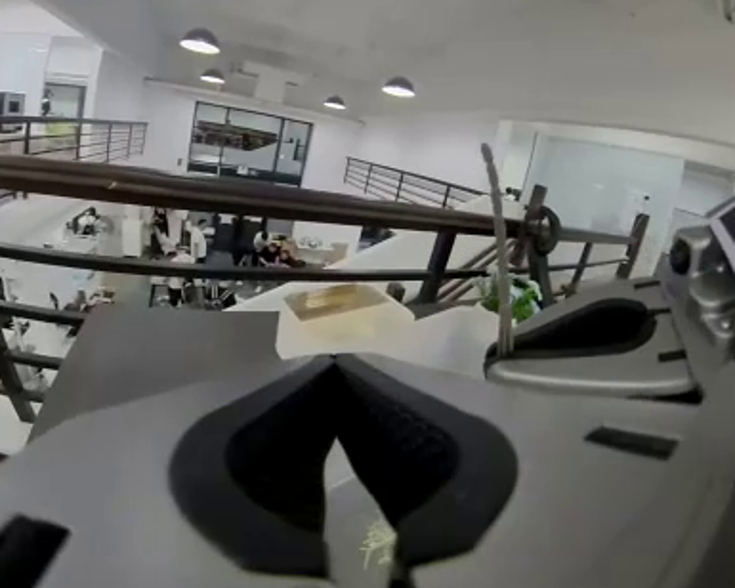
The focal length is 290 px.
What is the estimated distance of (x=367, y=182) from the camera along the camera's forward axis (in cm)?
622.2

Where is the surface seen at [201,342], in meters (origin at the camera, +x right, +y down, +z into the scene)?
(-0.293, 0.101, 0.483)

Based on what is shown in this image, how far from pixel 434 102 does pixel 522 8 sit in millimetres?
2169

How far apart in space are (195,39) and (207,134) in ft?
12.06

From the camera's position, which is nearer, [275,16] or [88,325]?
[88,325]

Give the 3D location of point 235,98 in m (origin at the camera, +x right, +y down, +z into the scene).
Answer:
(-2.919, -4.280, 4.995)

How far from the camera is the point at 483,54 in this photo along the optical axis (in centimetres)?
334.9

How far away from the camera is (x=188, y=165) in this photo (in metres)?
5.45

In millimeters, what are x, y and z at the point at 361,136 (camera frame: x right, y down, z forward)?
(-61, -3867, 6437)

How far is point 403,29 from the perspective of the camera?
324.7cm

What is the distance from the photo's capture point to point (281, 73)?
4662mm

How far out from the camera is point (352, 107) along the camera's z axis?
234.16 inches

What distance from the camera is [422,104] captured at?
4.52 meters

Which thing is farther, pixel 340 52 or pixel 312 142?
pixel 312 142

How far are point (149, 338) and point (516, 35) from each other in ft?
16.34

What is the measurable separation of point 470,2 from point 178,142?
6.40 m

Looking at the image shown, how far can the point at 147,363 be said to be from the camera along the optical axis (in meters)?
0.40

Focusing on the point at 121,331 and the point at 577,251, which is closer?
the point at 121,331

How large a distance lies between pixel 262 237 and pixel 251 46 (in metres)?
4.34

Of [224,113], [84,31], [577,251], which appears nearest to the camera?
[84,31]

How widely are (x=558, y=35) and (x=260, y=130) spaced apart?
6.08 m

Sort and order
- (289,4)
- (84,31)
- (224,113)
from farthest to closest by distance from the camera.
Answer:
1. (224,113)
2. (289,4)
3. (84,31)

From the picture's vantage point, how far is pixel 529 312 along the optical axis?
2.326ft
